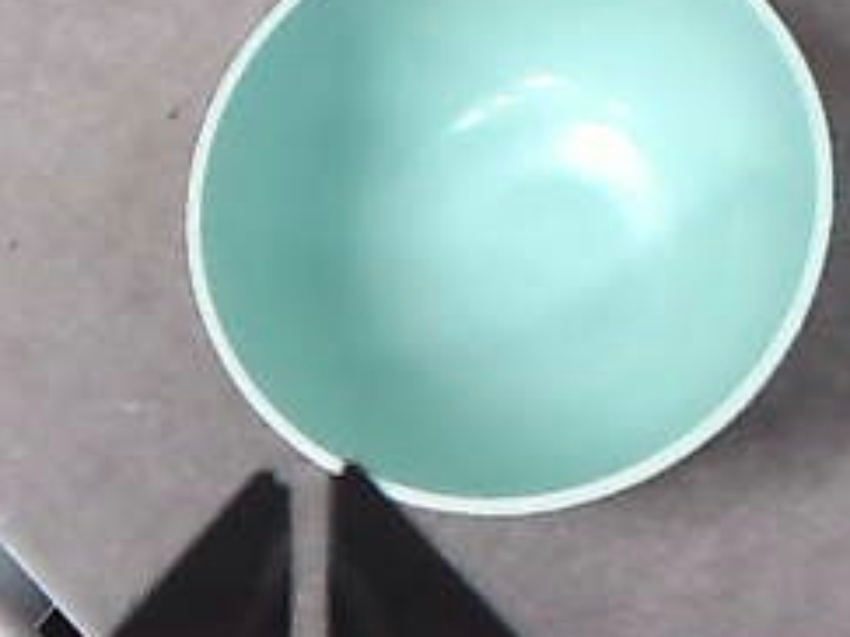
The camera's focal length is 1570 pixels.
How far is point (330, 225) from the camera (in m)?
0.35
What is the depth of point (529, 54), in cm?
34.9
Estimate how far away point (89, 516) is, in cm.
35.3
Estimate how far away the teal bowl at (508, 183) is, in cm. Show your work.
Real span ≈ 12.6 cm
Opposite edges: (225, 78), (800, 328)
Apparent span = √((800 − 225)² + (328 − 78)²) = 627 px
Depth = focal length × real span / apparent span = 1570 × 12.6 / 627 = 31.6 cm
